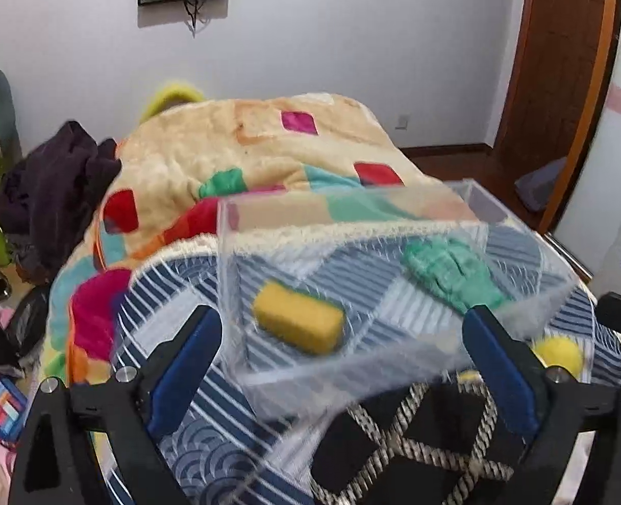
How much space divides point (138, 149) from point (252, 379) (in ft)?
2.192

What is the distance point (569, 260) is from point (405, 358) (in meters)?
1.421

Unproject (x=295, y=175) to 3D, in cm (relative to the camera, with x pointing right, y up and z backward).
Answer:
(-2.7, 13.2, -52.9)

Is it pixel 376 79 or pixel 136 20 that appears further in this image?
pixel 376 79

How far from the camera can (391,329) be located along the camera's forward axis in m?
0.242

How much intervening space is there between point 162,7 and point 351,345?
146.6 cm

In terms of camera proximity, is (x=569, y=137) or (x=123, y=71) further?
(x=569, y=137)

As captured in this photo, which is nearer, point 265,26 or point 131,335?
point 131,335

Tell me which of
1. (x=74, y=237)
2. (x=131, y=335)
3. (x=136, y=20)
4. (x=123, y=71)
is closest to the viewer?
(x=131, y=335)

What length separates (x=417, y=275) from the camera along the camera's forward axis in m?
0.271

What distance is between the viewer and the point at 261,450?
0.554ft

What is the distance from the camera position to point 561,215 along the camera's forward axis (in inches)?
42.49

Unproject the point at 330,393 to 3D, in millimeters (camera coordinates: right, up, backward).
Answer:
(10, -84, -172)

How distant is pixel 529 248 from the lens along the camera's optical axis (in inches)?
8.86

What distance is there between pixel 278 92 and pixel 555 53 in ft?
5.666

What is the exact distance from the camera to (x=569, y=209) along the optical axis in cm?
103.0

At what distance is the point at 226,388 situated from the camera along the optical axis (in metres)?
0.199

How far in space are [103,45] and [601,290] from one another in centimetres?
205.9

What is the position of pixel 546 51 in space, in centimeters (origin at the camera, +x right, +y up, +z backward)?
(147.1, 124.6, -125.1)

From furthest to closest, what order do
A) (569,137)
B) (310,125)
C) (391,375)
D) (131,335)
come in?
(569,137)
(310,125)
(131,335)
(391,375)

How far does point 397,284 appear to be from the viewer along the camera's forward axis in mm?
281

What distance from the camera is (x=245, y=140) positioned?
0.634m

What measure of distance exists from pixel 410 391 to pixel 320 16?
1565mm
